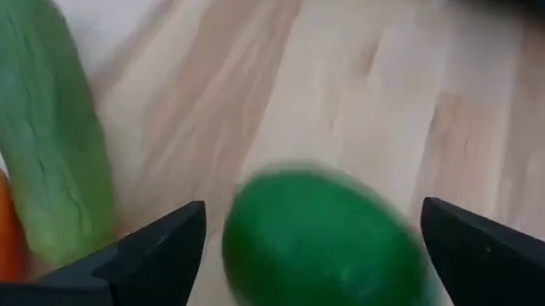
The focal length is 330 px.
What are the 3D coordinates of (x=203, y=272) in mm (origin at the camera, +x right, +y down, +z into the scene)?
(-32, 55, 150)

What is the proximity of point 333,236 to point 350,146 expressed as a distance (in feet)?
0.293

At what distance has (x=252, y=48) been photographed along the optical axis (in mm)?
208

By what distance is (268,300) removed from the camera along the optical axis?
10.1cm

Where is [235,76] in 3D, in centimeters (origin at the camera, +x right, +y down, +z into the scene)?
(-2.2, -4.6, 19.8)

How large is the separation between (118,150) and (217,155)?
0.170 ft

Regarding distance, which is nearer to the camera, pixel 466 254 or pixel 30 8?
pixel 466 254

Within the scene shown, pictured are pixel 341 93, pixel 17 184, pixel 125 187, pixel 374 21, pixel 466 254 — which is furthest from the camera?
pixel 374 21

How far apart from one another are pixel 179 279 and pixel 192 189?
8.5 centimetres

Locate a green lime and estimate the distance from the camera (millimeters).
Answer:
(323, 252), 99 millimeters

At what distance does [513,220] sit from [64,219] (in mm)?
213

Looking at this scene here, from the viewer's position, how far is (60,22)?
17.7 cm

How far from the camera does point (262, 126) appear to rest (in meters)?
0.184

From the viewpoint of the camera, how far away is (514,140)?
18.8 centimetres

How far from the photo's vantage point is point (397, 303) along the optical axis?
0.095m

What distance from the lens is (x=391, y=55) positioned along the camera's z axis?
21.1cm

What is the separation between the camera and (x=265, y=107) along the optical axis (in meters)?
0.189

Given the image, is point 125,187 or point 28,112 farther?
point 125,187
